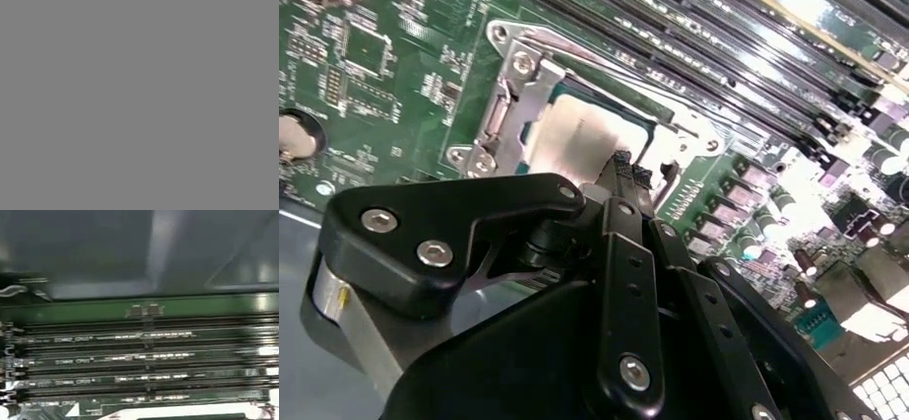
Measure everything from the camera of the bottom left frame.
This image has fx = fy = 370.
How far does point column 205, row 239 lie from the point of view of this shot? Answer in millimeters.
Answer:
approximately 110 mm
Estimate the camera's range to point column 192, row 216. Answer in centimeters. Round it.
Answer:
approximately 10 cm
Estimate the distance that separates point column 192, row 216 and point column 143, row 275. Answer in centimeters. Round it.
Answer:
approximately 6 cm
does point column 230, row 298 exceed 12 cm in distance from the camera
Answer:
yes
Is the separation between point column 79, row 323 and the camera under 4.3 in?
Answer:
no
